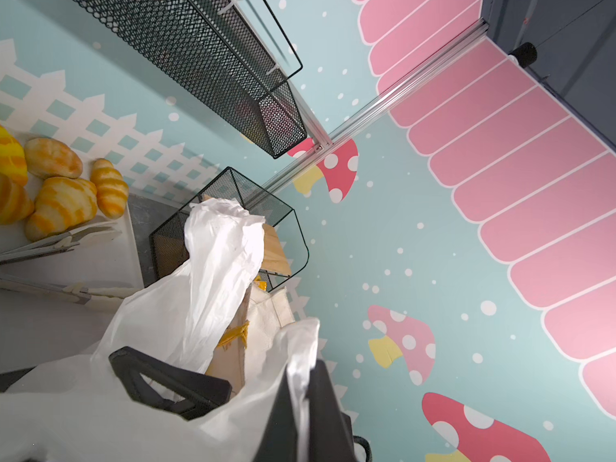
Q: At what distance from the camera does pixel (x=196, y=362) appear?
A: about 210 millimeters
Q: Check whether the distance from the camera to pixel (x=152, y=151) is below 800 millimeters. (Y/N)
A: Y
Q: What is the distance between the camera and pixel (x=131, y=103)?
A: about 509 millimeters
Q: Is pixel (x=540, y=364) or pixel (x=387, y=442) the nearer one?
A: pixel (x=540, y=364)
Q: Am I right that pixel (x=233, y=43) is closer to the camera than pixel (x=381, y=50), or not? (Y/N)
A: Y
Q: distance from pixel (x=540, y=364) to pixel (x=387, y=442)?
A: about 377 millimeters
Q: Pixel (x=196, y=362) from pixel (x=152, y=151), distance?
A: about 555 millimeters
Q: Measure pixel (x=131, y=103) to pixel (x=233, y=43), straight line.
A: about 226 millimeters
